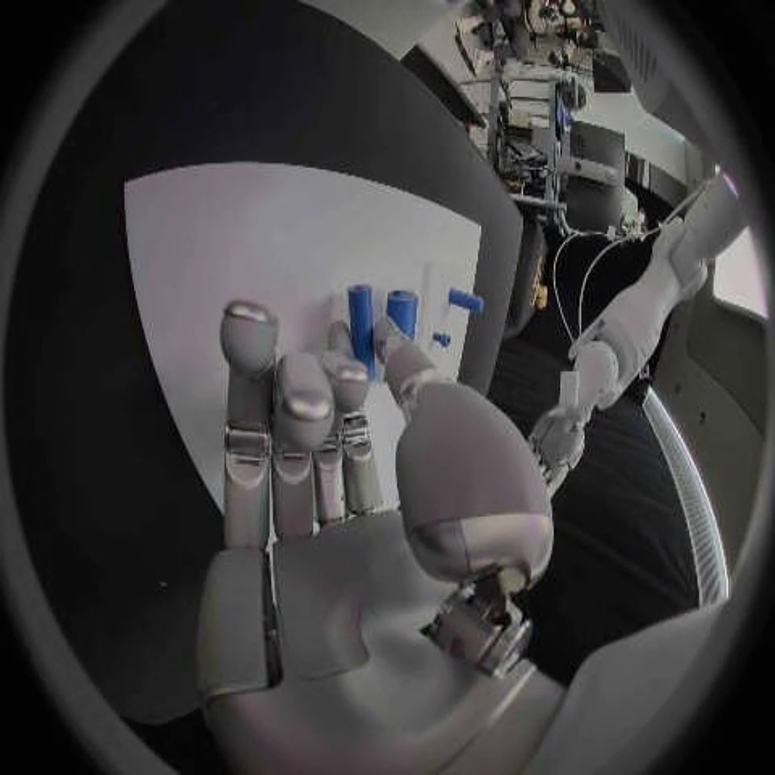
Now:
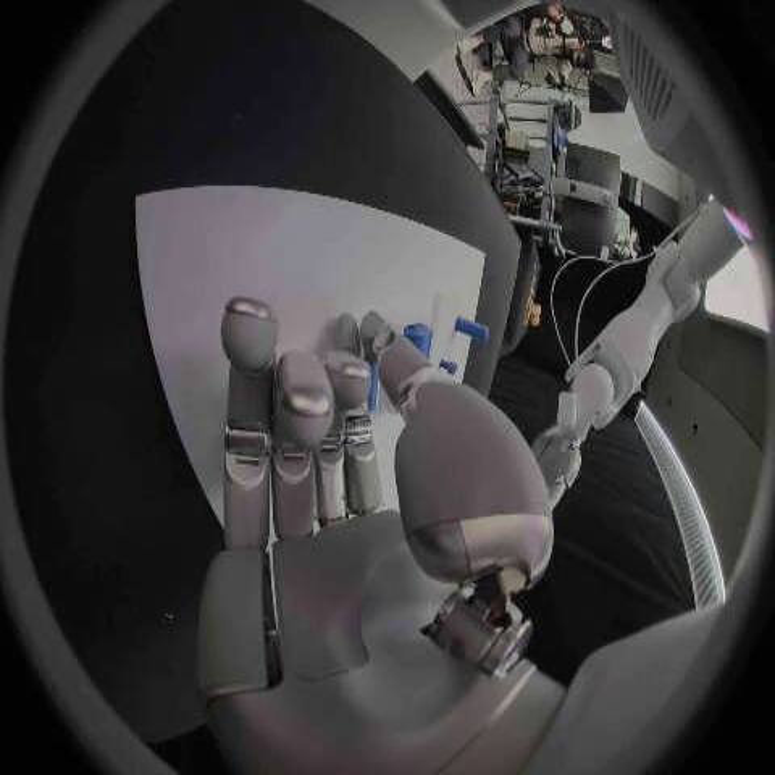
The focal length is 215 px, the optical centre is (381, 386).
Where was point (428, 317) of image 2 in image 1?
[418, 285]
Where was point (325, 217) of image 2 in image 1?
[310, 188]
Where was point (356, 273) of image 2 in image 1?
[342, 241]
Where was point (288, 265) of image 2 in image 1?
[275, 234]
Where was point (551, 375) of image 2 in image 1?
[557, 358]
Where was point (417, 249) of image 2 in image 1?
[406, 218]
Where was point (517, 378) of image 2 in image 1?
[522, 360]
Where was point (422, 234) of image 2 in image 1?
[411, 204]
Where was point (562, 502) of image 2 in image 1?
[565, 484]
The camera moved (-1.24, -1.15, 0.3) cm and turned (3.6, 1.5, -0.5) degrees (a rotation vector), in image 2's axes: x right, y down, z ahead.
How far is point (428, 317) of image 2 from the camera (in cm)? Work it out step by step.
Match in image 1: (418, 285)
Lens distortion: too large to triangulate
Depth ≈ 21.4 cm
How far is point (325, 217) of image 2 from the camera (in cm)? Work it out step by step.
Match in image 1: (310, 188)
Lens distortion: too large to triangulate
Depth ≈ 10.4 cm
